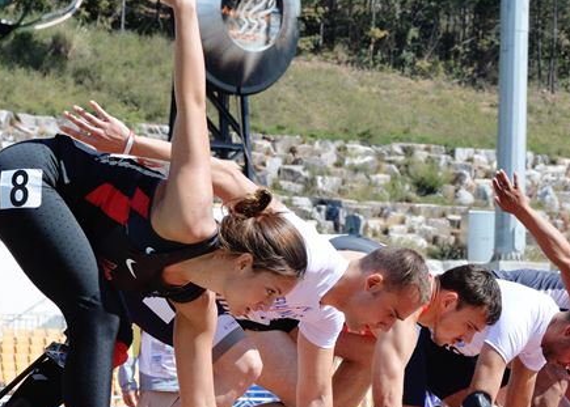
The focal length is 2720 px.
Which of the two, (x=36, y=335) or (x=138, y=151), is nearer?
(x=138, y=151)

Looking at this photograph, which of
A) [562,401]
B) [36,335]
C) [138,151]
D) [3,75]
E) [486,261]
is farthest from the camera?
[3,75]

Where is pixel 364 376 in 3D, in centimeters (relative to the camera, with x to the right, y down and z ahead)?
(34, 75, 1170)

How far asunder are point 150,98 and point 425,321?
211 ft

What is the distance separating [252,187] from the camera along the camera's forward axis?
10.0m

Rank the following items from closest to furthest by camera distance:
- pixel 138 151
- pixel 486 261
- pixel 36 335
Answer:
1. pixel 138 151
2. pixel 36 335
3. pixel 486 261

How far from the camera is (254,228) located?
27.2ft

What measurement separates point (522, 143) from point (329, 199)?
86.5 feet

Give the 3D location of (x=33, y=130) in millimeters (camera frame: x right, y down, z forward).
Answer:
(-5847, -1705, 63149)

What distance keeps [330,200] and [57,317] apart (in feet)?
73.1

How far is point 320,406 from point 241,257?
70.1 inches

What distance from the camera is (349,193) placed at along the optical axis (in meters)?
70.1

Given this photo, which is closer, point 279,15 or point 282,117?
point 279,15

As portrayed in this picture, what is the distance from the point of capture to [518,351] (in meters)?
11.0

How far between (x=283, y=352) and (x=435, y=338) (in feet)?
2.10

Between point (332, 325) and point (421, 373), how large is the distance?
2164 mm

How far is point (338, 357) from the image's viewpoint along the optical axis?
39.5 ft

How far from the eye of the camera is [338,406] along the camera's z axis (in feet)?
37.5

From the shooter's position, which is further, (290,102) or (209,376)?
(290,102)

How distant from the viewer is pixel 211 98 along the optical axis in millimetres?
35736

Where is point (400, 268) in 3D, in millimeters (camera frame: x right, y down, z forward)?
(397, 225, 9342)

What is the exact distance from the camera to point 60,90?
71664 mm

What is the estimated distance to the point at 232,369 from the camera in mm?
10548
